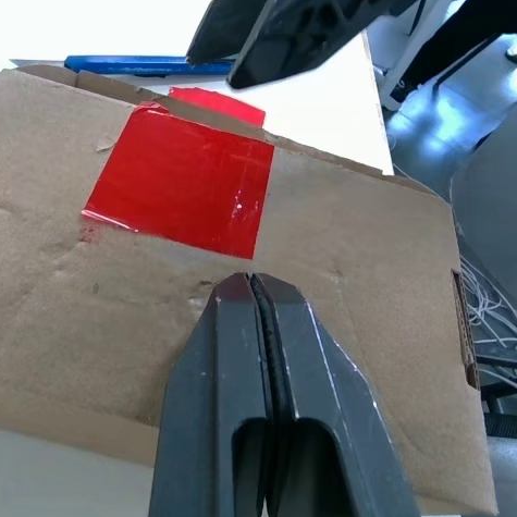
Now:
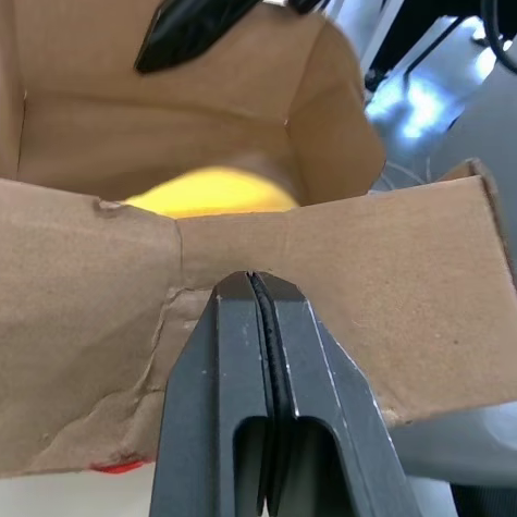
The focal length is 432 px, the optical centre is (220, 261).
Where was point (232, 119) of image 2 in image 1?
hidden
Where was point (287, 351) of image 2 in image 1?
on the gripper
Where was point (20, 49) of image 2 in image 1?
hidden
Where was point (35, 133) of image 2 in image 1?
hidden
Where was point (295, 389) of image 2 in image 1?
on the gripper
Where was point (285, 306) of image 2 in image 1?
on the gripper
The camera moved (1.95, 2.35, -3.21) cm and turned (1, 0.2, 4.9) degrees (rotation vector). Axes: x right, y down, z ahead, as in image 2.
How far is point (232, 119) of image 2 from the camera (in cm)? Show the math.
Same point in image 1: hidden, so can't triangulate
Depth by eye: about 30.5 cm
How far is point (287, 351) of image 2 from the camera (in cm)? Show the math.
Same point in image 1: it moves with the camera, so can't triangulate
Depth by eye: about 6.7 cm
